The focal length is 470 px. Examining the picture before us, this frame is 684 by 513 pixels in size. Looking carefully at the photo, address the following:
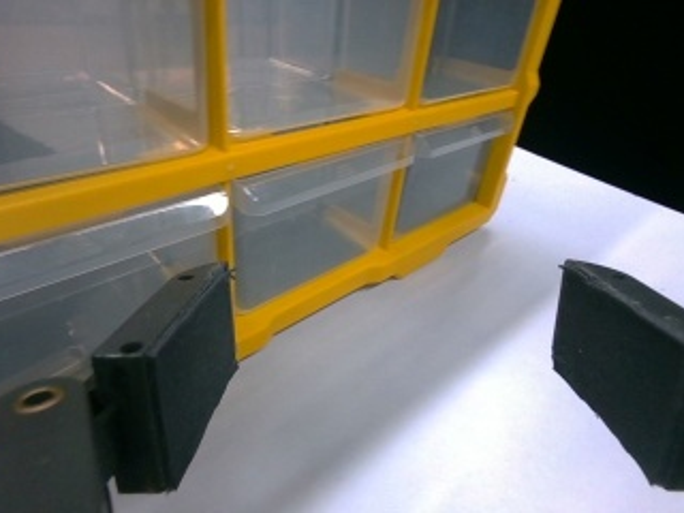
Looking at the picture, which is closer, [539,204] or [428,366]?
[428,366]

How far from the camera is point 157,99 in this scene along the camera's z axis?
16.3 centimetres

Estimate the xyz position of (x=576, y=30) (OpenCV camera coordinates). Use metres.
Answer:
(0.466, -0.449, 0.901)

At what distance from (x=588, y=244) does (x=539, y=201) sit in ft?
0.256

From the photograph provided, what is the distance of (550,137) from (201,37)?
3.254 ft

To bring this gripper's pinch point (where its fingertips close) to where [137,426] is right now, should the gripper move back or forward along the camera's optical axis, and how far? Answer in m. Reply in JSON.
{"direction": "back", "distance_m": 0.045}

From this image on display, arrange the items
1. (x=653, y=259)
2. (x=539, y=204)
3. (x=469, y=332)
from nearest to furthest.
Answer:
(x=469, y=332), (x=653, y=259), (x=539, y=204)

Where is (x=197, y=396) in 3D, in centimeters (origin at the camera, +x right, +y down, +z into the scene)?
(-2.5, 2.4, 8.1)

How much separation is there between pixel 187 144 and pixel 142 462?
13.4 centimetres

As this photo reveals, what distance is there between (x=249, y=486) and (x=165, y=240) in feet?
0.355

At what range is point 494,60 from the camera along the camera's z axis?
0.973ft

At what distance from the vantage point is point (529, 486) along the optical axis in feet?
0.689

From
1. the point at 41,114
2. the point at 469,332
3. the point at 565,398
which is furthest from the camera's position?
the point at 469,332

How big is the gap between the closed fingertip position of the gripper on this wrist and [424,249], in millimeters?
219

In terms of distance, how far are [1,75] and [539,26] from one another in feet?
0.998

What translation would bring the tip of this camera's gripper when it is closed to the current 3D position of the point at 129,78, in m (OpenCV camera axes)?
(-0.083, -0.066, 0.041)

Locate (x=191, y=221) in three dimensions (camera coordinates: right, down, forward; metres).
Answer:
(-0.059, -0.014, 0.183)

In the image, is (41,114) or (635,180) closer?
(41,114)

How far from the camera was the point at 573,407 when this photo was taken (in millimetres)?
251

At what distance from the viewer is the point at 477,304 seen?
12.38 inches

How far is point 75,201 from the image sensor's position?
15.2 cm

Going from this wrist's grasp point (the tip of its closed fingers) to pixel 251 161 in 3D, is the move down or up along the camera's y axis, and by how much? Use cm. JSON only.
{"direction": "up", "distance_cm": 4.7}

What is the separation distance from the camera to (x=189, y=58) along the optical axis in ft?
0.535

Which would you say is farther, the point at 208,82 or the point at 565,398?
the point at 565,398

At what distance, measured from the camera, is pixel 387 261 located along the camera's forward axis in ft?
1.001

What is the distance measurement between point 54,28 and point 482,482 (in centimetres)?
23.4

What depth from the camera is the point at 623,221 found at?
1.458 ft
